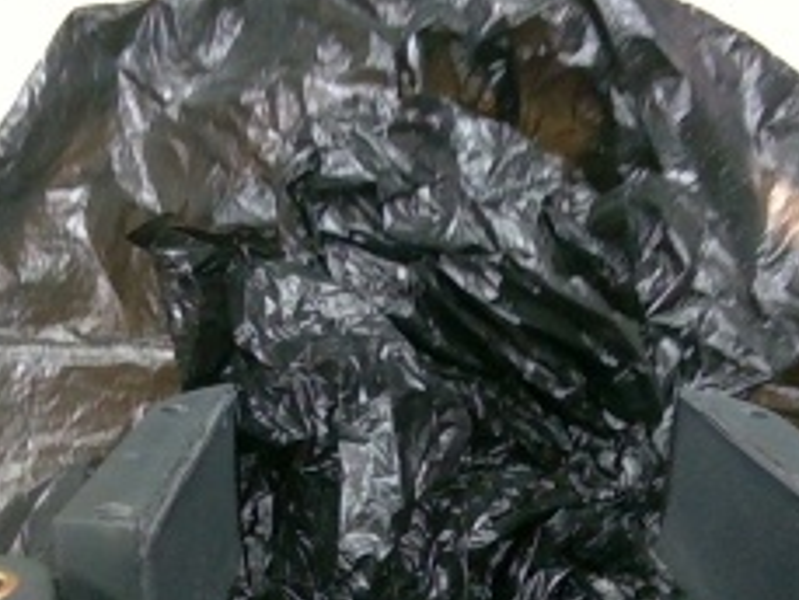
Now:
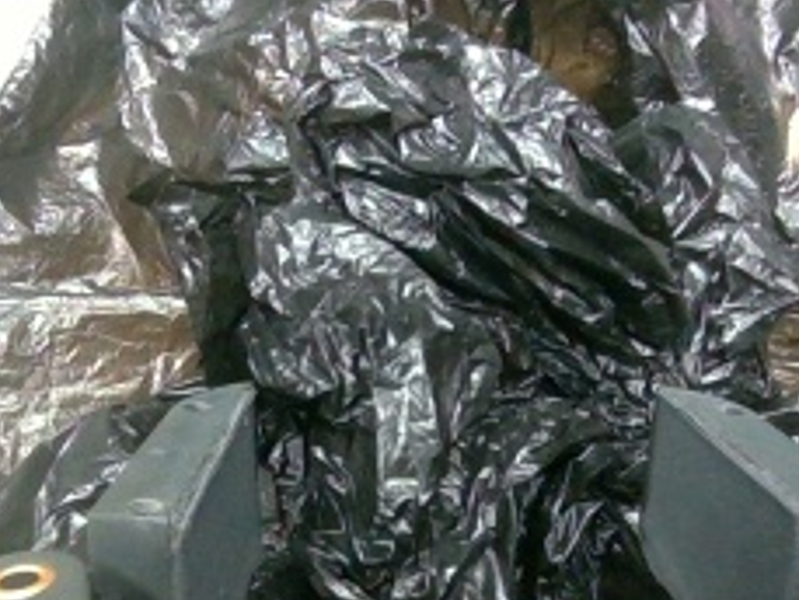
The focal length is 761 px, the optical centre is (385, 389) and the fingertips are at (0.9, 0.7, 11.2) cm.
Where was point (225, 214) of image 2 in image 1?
[219, 263]
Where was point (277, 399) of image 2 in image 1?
[252, 443]
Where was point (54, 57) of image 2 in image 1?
[47, 102]
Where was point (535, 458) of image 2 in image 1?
[494, 526]
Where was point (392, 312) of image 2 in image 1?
[368, 370]
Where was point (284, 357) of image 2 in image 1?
[261, 405]
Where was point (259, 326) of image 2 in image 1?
[241, 372]
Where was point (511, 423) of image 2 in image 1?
[475, 489]
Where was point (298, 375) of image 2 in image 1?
[273, 422]
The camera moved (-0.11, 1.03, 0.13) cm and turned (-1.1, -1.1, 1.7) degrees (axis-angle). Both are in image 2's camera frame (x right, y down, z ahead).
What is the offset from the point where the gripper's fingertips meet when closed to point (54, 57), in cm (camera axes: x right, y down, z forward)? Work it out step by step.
Match in image 1: (47, 102)
Lens distortion: small
Without the rotation = (47, 102) rotated by (1.1, 1.1, -1.7) degrees = (53, 98)
Disparity in y = 98 - 57 = 41 px
Pixels from centre = 98 - 389 = -291 px
Depth = (focal length * move down - pixels from centre * move ahead) / disparity = (761 * 1.03 - (-291) * 0.13) / 41 = (783.83 - (-37.83)) / 41 = 821.66 / 41 = 20.0 cm
Right of the camera = (x - centre x) * depth / focal length = (54 - 385) * 20.0 / 761 = -8.7 cm
Down from the camera = (y - centre y) * depth / focal length = (57 - 389) * 20.0 / 761 = -8.7 cm
From the fingertips = (right, down, depth) - fingertips = (-8.7, -8.7, 20.0) - (0.9, 0.7, 11.2) = (-9.6, -9.4, 8.8) cm
Between the fingers? no
